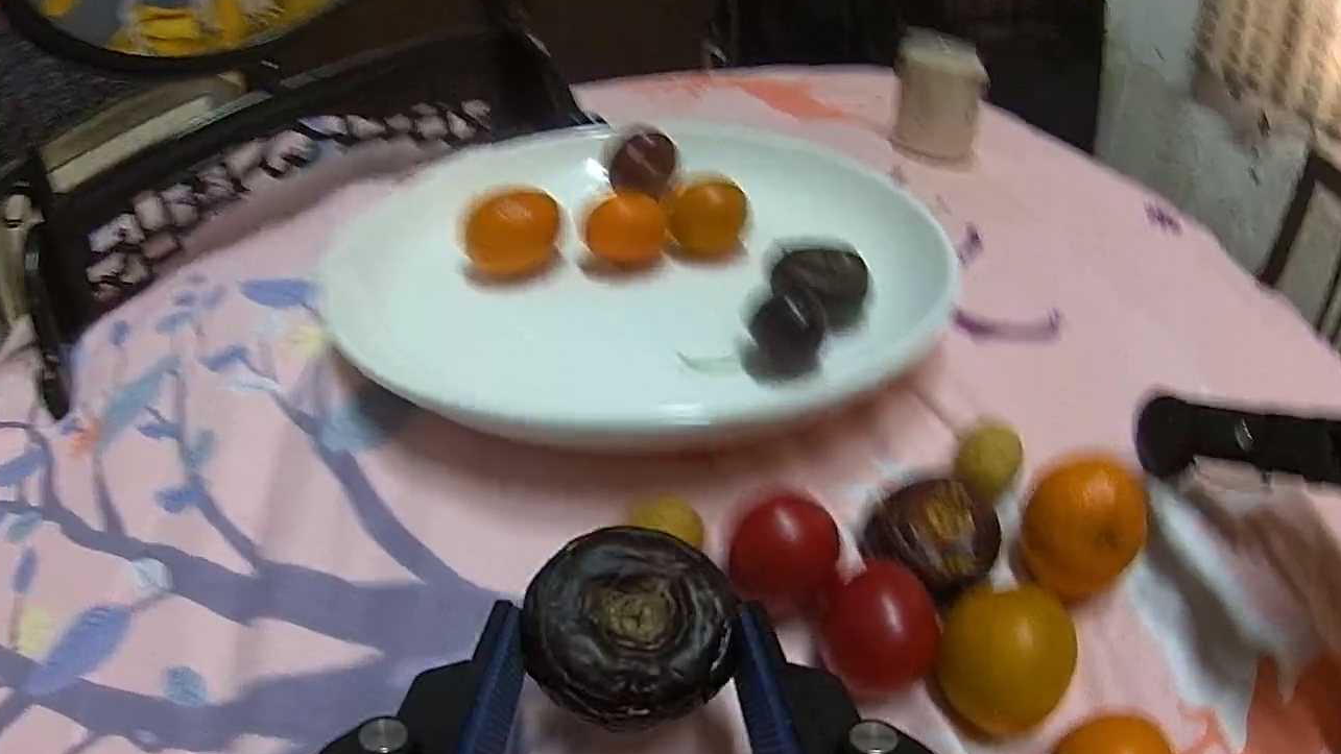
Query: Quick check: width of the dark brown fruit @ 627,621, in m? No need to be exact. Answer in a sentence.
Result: The real-world width of the dark brown fruit @ 627,621 is close to 0.04 meters.
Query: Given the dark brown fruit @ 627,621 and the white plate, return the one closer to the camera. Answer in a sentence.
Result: From the camera's viewpoint, the closer of the dark brown fruit @ 627,621 and the white plate is the dark brown fruit.
